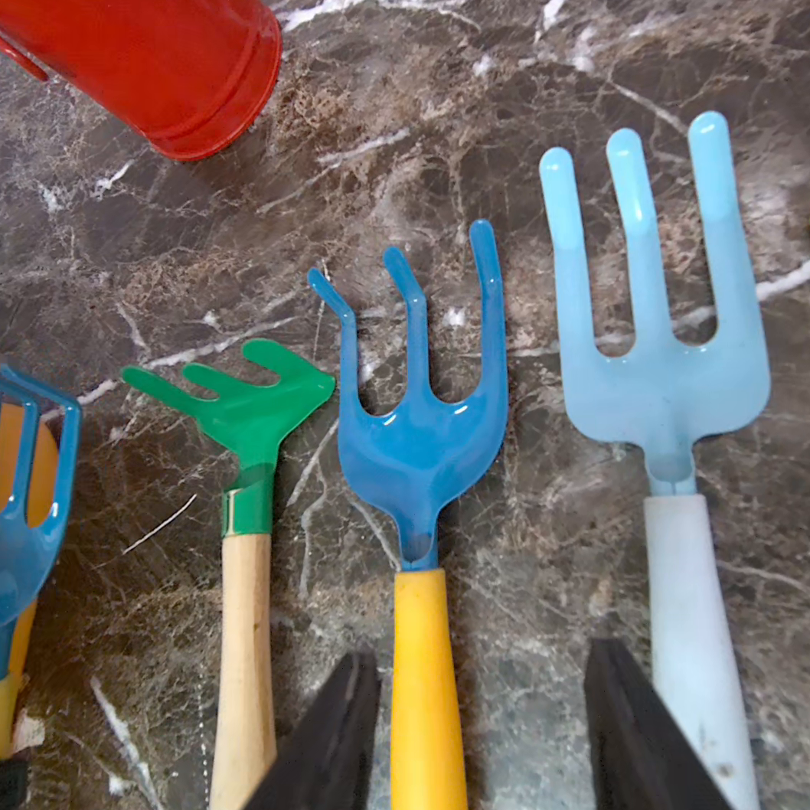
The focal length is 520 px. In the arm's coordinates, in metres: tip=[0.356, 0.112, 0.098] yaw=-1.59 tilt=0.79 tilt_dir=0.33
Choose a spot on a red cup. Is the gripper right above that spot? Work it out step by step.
Red cup: pixel (132, 9)
Spot straight below the gripper: (565, 621)
Error right in the image ≈ -0.151 m
Error up in the image ≈ 0.215 m
Image right, in the arm's axes = (cos(yaw), sin(yaw)) = (cos(-1.59), sin(-1.59)) = (-0.019, -1.000)
Image up, in the arm's axes = (-sin(yaw), cos(yaw)) = (1.000, -0.019)
Move = error right · image right + error up · image up = -0.151 · (-0.019, -1.000) + 0.215 · (1.000, -0.019) = (0.218, 0.147) m
New position = tip + move = (0.356, 0.112) + (0.218, 0.147) = (0.574, 0.259) m
Length of the move = √(0.218² + 0.147²) = 0.263 m
Lined up (within 0.02 m)? 0.263 ≥ 0.02, so no
